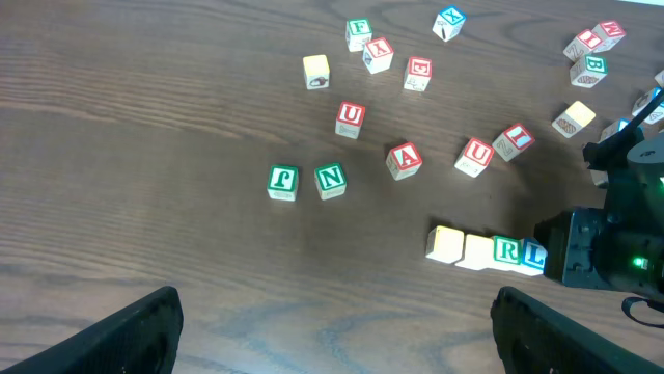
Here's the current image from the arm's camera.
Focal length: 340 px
the green-lettered cube located at 284,176 sideways correction (centimeters) = left: 5
fingers to the green-lettered cube located at 284,176 forward along the tool axis (centimeters) = 27
